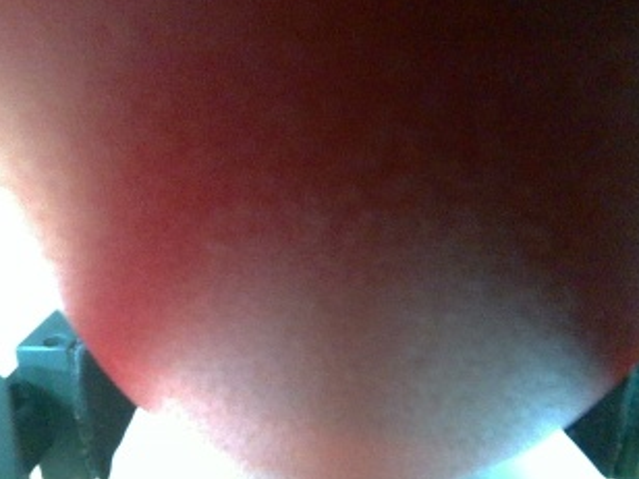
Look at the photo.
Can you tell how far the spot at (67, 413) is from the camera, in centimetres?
6.5 centimetres.
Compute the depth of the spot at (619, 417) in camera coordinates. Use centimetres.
7.2 centimetres.
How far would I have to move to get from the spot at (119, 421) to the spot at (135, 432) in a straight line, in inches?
3.0 inches.
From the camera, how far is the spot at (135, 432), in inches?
5.6 inches.
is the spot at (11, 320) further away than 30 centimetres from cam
No.
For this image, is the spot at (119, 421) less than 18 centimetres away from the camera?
Yes.
